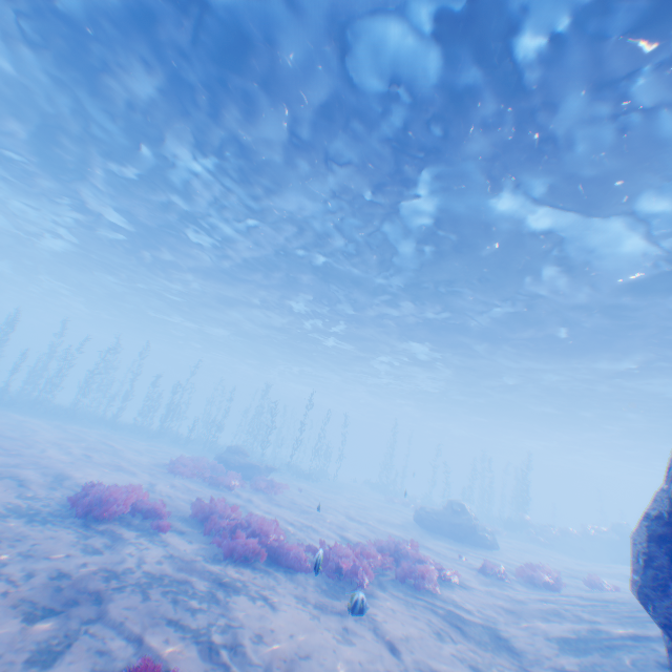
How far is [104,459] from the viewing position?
15.9 meters

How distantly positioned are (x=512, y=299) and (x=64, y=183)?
2483cm

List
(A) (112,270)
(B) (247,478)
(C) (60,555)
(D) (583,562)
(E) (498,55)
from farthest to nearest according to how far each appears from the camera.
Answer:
(A) (112,270) → (D) (583,562) → (B) (247,478) → (E) (498,55) → (C) (60,555)

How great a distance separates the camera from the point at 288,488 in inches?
826

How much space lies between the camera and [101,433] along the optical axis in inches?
969

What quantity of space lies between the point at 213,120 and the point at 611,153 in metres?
12.5

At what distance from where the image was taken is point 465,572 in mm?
13188

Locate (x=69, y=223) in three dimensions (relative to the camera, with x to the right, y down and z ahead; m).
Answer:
(-17.99, -7.63, 22.70)

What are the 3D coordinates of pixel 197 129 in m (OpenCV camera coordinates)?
(-5.10, -7.62, 12.41)

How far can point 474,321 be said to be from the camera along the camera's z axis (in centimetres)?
2112

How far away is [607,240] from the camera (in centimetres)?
1239

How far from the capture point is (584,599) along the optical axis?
10.9 metres

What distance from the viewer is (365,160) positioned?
1177 cm

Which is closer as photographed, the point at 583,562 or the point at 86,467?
the point at 86,467

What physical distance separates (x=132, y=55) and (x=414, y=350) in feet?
81.0

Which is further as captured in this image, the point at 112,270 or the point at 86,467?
the point at 112,270

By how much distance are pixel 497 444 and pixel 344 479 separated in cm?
4237

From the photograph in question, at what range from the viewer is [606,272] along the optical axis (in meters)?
14.0

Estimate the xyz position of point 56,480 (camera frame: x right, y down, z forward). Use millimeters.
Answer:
(-8985, 4636, 10789)

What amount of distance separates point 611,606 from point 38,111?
2660 cm

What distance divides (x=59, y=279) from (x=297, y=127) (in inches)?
1526

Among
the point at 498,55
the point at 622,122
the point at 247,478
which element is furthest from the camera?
the point at 247,478

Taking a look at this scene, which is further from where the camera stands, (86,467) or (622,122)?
(86,467)
